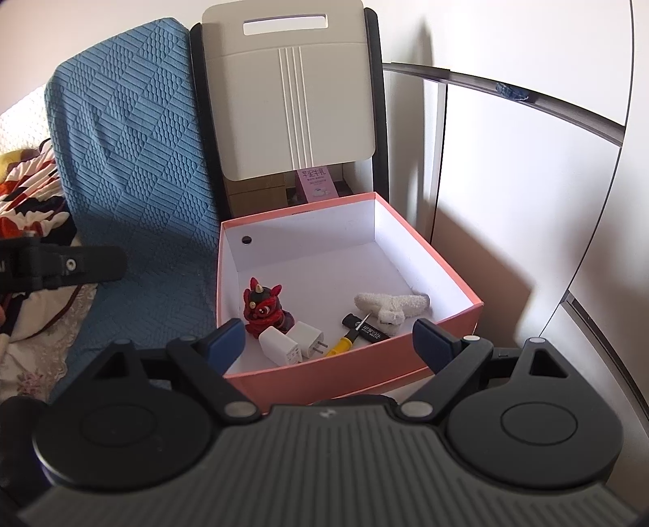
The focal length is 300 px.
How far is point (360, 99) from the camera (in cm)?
51.1
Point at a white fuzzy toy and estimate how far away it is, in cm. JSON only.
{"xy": [392, 304], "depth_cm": 43.4}
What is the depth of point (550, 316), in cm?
34.5
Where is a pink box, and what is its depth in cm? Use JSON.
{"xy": [438, 264], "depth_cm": 39.9}
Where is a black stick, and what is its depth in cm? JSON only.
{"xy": [367, 328], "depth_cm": 43.2}
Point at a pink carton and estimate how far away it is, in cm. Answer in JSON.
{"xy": [316, 183], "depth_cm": 145.2}
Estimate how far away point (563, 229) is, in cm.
30.6
